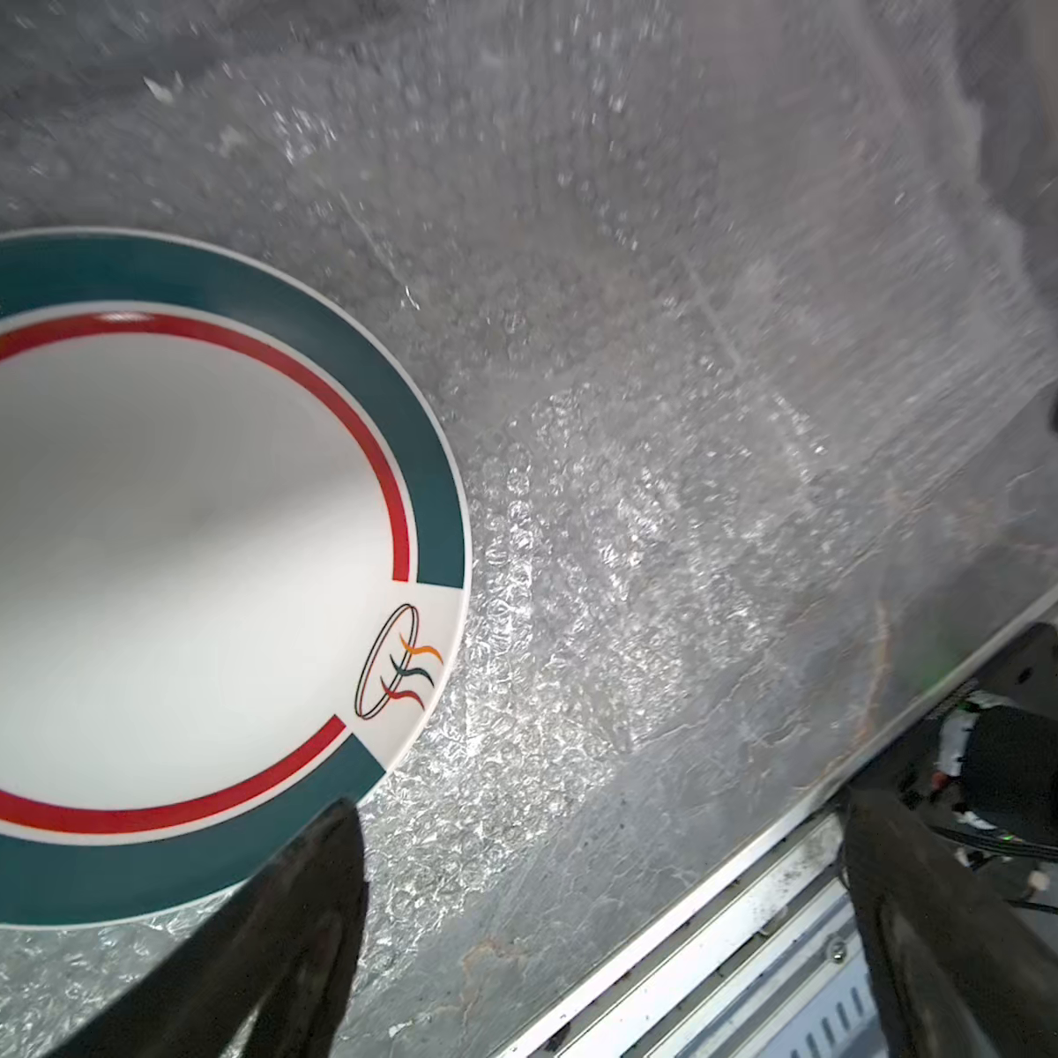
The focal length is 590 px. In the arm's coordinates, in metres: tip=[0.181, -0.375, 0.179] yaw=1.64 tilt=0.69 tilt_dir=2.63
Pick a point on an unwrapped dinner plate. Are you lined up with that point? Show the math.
Unwrapped dinner plate: pixel (124, 567)
Going straight down, the gripper lands at: (448, 684)
Offset right in the image ≈ -0.108 m
Offset up in the image ≈ 0.045 m
Image right, in the arm's axes = (cos(yaw), sin(yaw)) = (cos(1.64), sin(1.64)) = (-0.069, 0.998)
Image up, in the arm's axes = (-sin(yaw), cos(yaw)) = (-0.998, -0.069)
Move = offset right * image right + offset up * image up = -0.108 * (-0.069, 0.998) + 0.045 * (-0.998, -0.069) = (-0.037, -0.111) m
New position = tip + move = (0.181, -0.375) + (-0.037, -0.111) = (0.144, -0.486) m
Distance to move = sqrt((-0.037)^2 + (-0.111)^2) = 0.117 m
Lined up (within 0.02 m)? 0.117 >= 0.02, so no
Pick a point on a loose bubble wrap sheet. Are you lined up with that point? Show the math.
Loose bubble wrap sheet: pixel (681, 458)
Going straight down, the gripper lands at: (448, 684)
Offset right in the image ≈ 0.108 m
Offset up in the image ≈ 0.093 m
Image right, in the arm's axes = (cos(yaw), sin(yaw)) = (cos(1.64), sin(1.64)) = (-0.069, 0.998)
Image up, in the arm's axes = (-sin(yaw), cos(yaw)) = (-0.998, -0.069)
Move = offset right * image right + offset up * image up = 0.108 * (-0.069, 0.998) + 0.093 * (-0.998, -0.069) = (-0.100, 0.101) m
New position = tip + move = (0.181, -0.375) + (-0.100, 0.101) = (0.081, -0.274) m
Distance to move = sqrt((-0.100)^2 + 0.101^2) = 0.142 m
Lined up (within 0.02 m)? 0.142 >= 0.02, so no
